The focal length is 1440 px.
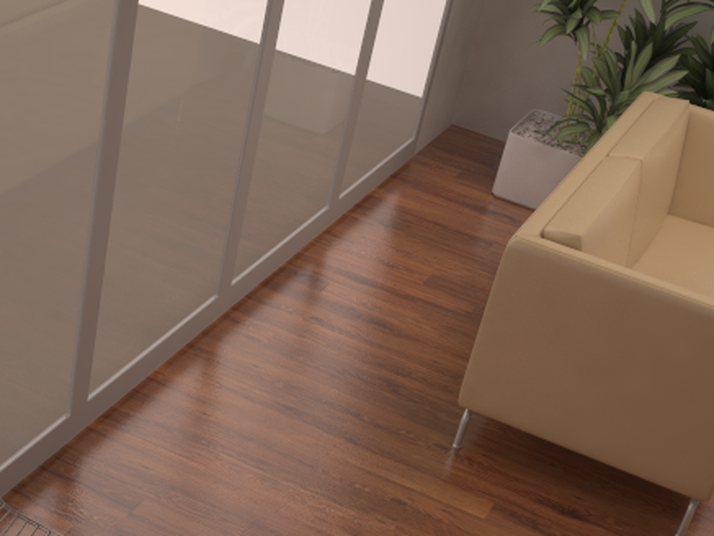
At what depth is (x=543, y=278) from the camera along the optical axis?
4624 mm

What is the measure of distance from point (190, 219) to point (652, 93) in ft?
7.25

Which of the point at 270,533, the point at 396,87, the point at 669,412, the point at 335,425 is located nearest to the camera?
the point at 270,533

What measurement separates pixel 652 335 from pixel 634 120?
1457 millimetres

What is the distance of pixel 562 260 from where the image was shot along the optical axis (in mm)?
4586

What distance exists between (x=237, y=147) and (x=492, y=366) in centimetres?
114

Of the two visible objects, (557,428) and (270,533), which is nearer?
(270,533)

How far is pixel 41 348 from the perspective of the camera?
4102mm

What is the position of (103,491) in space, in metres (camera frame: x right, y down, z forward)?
(-0.77, 0.67, 4.33)

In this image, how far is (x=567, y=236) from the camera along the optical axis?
465cm

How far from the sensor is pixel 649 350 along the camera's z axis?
180 inches

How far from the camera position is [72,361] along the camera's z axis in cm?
433

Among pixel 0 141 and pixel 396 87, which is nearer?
pixel 0 141

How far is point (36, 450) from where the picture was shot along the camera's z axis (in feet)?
14.1

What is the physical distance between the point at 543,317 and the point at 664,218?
1.38 meters

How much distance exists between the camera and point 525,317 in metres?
4.69

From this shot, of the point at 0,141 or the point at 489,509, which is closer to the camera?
the point at 0,141

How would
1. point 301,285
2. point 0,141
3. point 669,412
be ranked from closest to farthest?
point 0,141 < point 669,412 < point 301,285

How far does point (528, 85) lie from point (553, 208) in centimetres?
269

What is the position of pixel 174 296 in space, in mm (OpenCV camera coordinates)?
(-622, 94, 4921)

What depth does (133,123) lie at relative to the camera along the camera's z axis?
4.18 meters

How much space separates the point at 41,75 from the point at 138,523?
138cm

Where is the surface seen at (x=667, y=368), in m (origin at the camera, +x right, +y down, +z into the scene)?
(0.95, 0.32, 4.57)
